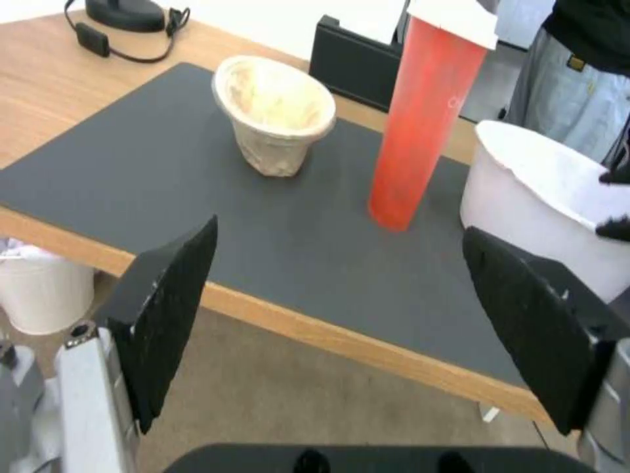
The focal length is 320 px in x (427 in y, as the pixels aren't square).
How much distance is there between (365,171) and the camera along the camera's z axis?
467 mm

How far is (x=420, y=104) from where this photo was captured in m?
0.31

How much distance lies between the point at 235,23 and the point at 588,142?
3.756 feet

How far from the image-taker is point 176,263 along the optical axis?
9.8 cm

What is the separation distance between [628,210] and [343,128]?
0.40 meters

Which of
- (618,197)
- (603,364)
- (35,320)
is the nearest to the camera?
(603,364)

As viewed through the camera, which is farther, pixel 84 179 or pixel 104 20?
pixel 104 20

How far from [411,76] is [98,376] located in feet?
1.01

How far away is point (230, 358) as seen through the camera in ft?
3.79

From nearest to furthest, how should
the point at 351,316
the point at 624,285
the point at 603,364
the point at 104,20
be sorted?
the point at 603,364, the point at 351,316, the point at 624,285, the point at 104,20

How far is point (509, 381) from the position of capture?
0.27 metres

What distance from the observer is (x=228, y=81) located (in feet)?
1.30

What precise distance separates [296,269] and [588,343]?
0.24 metres

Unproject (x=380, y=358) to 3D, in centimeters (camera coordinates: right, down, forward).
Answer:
(5.7, 7.6, 26.8)

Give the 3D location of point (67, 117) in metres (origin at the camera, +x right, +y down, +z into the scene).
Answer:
(-0.290, -0.105, 0.373)

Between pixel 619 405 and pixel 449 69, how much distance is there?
26.9 cm

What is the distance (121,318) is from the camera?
0.259ft

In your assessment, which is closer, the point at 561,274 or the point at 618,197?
the point at 561,274

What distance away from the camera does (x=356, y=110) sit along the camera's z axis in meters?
0.65

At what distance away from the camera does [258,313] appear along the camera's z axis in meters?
0.27

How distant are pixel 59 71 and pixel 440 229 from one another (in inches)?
21.40

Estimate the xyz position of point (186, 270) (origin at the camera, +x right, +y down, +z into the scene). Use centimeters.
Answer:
(-4.2, 0.8, 10.4)
